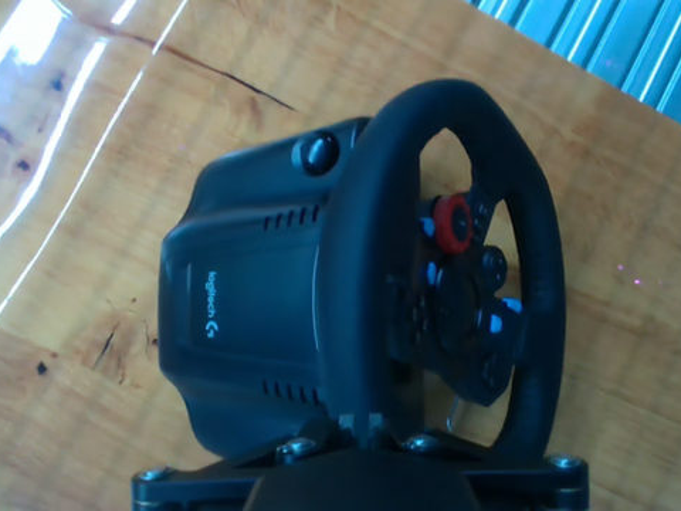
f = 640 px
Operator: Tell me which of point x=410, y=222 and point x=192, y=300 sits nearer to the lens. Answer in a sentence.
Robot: I'd say point x=410, y=222.
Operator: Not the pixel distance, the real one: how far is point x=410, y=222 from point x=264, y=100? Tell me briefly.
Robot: Straight line: 27.0 cm.
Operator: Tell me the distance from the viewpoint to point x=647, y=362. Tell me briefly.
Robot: Approximately 58.0 cm.
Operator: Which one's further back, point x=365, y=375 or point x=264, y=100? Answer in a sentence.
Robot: Point x=264, y=100 is the farther one.
